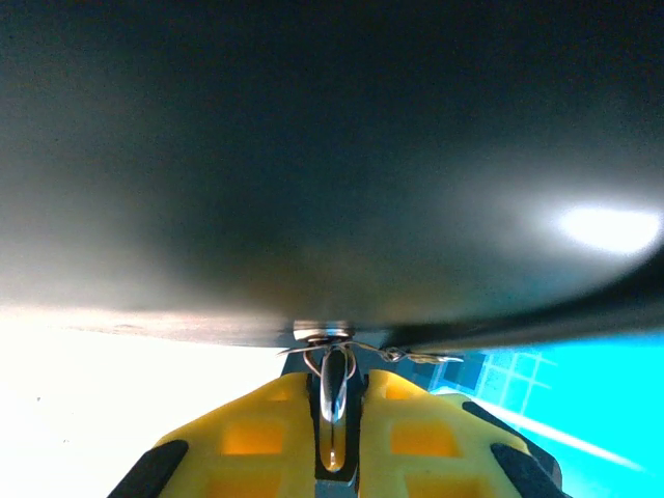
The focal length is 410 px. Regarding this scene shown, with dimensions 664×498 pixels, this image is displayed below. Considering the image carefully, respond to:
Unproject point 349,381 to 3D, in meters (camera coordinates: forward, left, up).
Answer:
(0.082, -0.003, -0.027)

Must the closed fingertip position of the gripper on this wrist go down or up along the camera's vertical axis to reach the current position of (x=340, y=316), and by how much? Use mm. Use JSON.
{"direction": "up", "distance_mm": 21}

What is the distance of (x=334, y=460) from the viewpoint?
0.07m

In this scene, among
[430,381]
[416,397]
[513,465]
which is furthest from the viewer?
[430,381]

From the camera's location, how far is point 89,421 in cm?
15.8

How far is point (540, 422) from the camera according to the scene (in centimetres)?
62.9

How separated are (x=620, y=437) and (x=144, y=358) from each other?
0.72 meters

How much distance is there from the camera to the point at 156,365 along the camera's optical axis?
0.20 metres

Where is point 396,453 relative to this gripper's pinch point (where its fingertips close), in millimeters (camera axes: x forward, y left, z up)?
(-33, -8, 4)

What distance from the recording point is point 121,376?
17.0 centimetres

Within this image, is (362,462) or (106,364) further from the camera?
(106,364)

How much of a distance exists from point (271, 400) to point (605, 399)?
0.74 meters

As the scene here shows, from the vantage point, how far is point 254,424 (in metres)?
0.07

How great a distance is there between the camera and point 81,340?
13.7cm

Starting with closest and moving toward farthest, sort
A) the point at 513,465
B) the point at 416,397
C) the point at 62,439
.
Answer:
the point at 513,465 → the point at 416,397 → the point at 62,439

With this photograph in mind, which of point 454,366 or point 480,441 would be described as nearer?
point 480,441

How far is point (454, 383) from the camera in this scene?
646 millimetres

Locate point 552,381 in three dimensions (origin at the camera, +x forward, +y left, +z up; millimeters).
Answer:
(639, -352, -212)

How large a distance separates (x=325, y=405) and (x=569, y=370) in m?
0.70

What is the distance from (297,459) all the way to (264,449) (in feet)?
0.05

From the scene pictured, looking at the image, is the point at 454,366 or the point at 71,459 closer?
the point at 71,459

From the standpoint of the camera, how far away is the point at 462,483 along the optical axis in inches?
2.24

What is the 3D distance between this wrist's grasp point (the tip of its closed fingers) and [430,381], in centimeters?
60.7

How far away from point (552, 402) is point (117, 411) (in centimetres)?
66.0

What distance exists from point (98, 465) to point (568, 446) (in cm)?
67.8

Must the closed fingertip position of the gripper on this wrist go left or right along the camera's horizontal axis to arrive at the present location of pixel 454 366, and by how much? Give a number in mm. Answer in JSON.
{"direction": "right", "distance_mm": 199}

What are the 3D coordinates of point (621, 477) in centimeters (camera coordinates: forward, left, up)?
(60.2, -43.6, -34.5)
